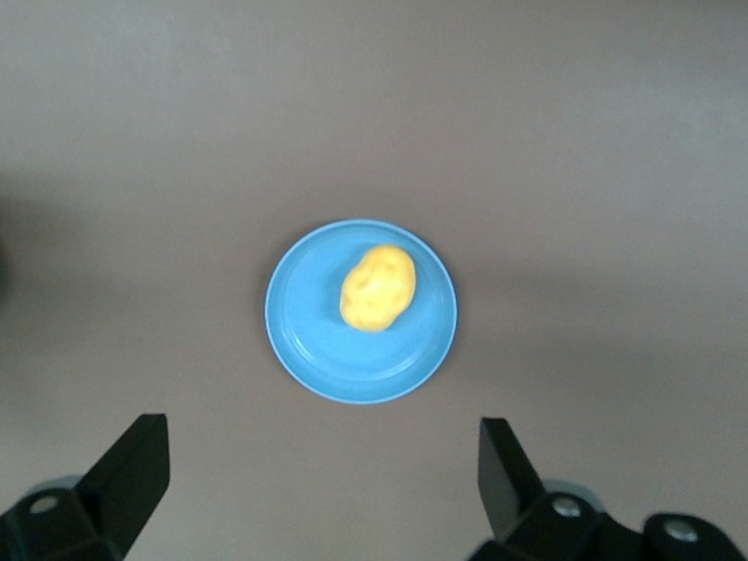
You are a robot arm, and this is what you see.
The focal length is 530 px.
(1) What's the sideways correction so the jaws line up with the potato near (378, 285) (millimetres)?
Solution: right 29 mm
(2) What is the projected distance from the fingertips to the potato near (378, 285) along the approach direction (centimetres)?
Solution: about 35 cm
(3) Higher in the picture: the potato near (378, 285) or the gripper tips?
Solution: the potato near (378, 285)
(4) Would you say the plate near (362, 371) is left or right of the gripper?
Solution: right
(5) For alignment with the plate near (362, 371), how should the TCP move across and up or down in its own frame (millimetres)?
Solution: right 13 mm, down 134 mm
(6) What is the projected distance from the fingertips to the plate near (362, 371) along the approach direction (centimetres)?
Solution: about 39 cm
